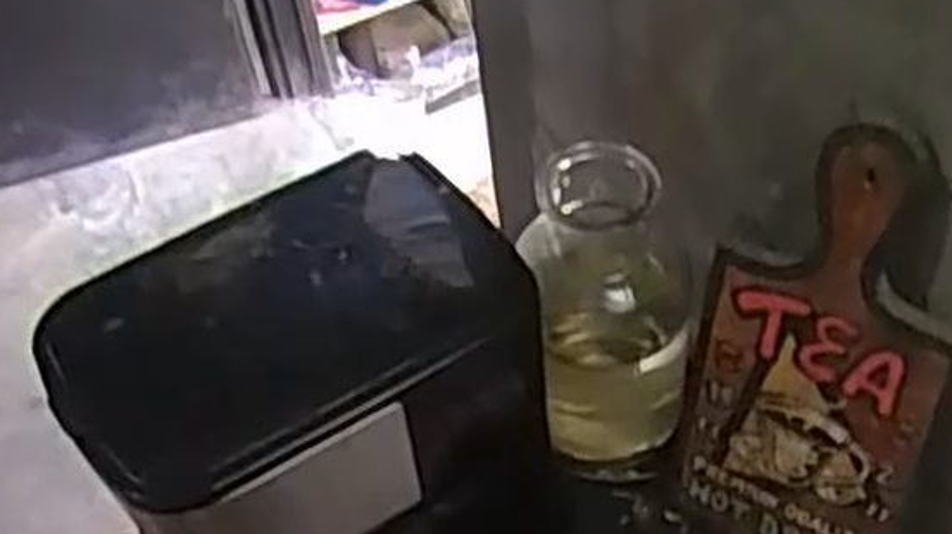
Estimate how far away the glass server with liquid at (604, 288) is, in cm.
74.0
